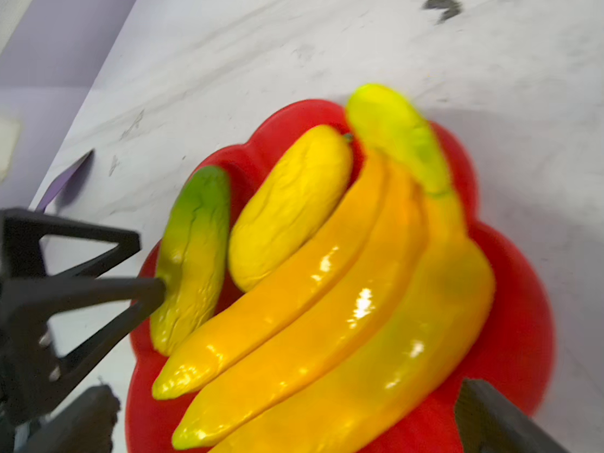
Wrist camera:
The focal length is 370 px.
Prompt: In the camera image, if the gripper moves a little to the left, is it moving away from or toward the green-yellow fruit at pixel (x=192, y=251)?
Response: Toward

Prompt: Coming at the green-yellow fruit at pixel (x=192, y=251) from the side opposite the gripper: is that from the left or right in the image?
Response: Left

